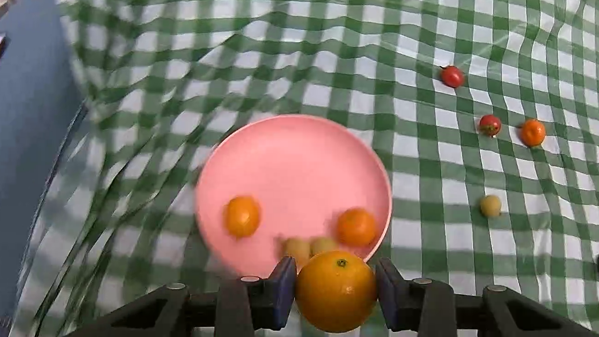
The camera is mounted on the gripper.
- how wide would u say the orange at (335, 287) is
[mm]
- Edge to edge, the orange at (335, 287) spans 32 millimeters.
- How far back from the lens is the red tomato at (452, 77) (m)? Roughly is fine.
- Looking through the camera, the red tomato at (452, 77) is about 0.47 meters away.
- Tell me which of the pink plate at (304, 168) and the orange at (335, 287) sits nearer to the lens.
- Of the pink plate at (304, 168) and the orange at (335, 287), the lower depth value goes to the orange.
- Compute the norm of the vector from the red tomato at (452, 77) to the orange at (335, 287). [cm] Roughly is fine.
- The actual distance between the red tomato at (452, 77) and the orange at (335, 287) is close to 43 centimeters.
